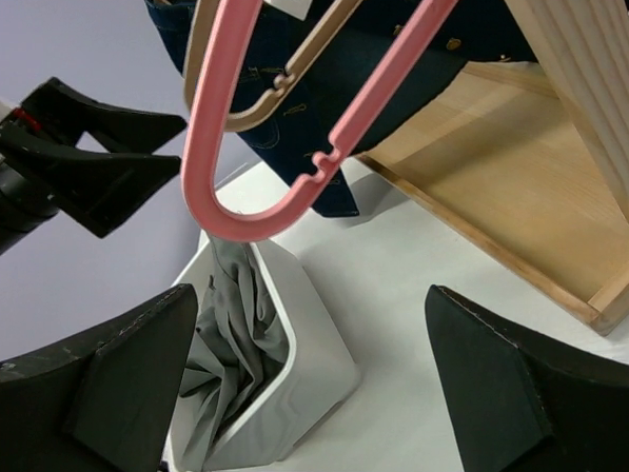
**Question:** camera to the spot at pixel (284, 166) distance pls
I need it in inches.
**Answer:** About 24.6 in.

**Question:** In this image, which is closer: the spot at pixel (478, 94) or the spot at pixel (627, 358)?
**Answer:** The spot at pixel (627, 358).

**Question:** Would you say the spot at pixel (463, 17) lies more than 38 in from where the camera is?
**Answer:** No.

